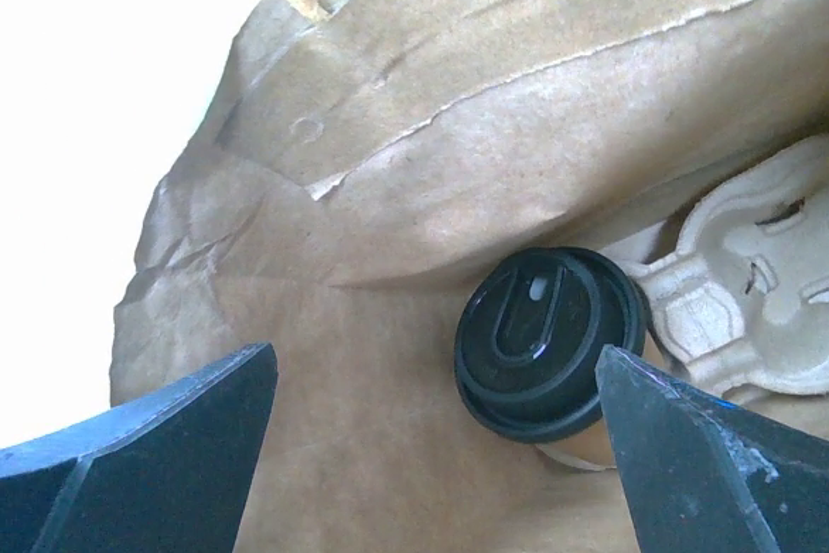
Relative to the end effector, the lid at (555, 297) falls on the right.
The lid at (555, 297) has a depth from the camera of 22.3 cm.
